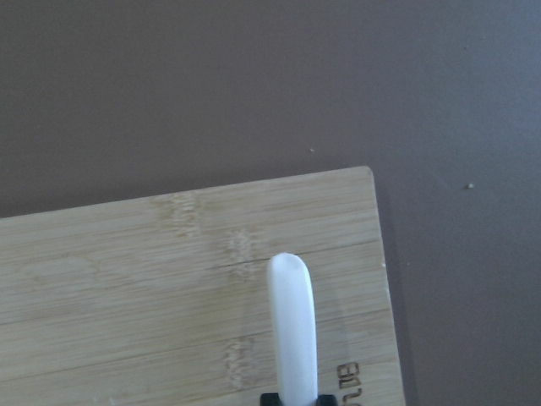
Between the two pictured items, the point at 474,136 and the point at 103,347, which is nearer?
the point at 103,347

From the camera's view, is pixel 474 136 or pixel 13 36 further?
pixel 474 136

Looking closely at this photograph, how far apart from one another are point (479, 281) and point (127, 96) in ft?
0.63

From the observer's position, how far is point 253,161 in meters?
0.19

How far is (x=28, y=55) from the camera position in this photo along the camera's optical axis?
6.92 inches

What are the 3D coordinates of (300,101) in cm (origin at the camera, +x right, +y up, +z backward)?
(1.4, 5.0, -19.0)

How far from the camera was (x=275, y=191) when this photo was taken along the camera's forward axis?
0.17 meters

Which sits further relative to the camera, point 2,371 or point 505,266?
point 505,266

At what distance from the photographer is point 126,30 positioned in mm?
181

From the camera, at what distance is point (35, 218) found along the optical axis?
0.16 meters

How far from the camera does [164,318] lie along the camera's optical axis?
6.44 inches

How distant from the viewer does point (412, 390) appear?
19.1cm

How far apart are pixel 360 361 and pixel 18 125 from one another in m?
0.18

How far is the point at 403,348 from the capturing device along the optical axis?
0.19m

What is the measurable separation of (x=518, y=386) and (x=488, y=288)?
0.05 metres

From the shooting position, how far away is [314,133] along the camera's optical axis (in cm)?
19.0

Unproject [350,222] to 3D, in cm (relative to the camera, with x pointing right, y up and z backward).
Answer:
(3.5, -0.7, -17.5)

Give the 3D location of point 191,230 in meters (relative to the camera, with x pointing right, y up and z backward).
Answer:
(-0.034, -0.011, -0.166)

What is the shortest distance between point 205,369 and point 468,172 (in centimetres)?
15.7

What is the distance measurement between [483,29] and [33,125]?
22.5 cm

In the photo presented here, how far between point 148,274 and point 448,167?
5.98 inches
